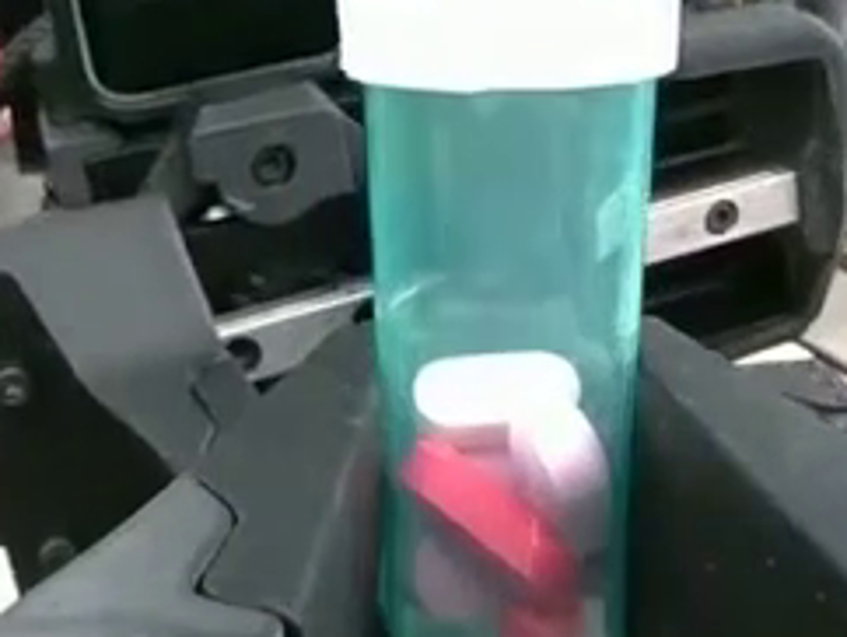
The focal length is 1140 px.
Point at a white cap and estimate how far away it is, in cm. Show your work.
Location: (460, 22)
Edge pixels: (341, 24), (677, 24)
Span in the image = 677 - 341 = 336 px
Actual span ≈ 2.5 cm
Depth = focal length · actual span / span in the image = 1140 · 2.5 / 336 = 8.5 cm
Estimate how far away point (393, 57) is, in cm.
8.3
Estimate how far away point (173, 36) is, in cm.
16.7
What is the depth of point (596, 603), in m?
0.093
